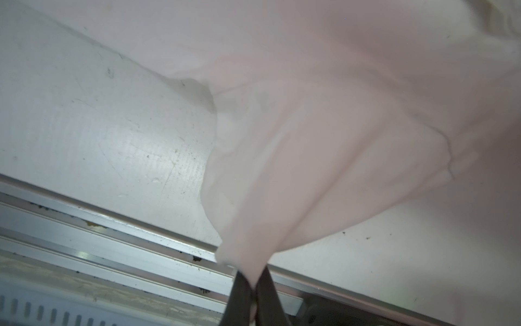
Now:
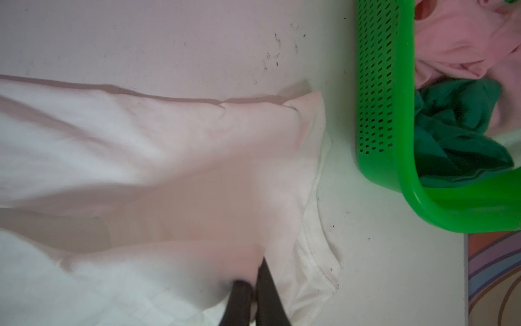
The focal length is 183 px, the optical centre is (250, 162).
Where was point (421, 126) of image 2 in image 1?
out of view
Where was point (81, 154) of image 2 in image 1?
out of view
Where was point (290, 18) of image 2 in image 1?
out of view
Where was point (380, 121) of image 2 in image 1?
out of view
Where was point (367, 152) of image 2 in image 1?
out of view
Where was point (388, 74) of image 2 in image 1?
out of view
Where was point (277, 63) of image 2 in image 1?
out of view
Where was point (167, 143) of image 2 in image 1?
out of view
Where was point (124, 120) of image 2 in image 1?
out of view
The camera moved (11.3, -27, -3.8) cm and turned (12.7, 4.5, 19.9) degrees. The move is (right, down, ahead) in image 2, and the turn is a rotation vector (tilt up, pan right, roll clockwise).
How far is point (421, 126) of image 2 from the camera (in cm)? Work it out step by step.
In image 1: out of view, so can't triangulate
Depth by eye: about 18.2 cm
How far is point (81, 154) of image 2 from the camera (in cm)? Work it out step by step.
In image 1: out of view, so can't triangulate
Depth by eye: about 19.1 cm
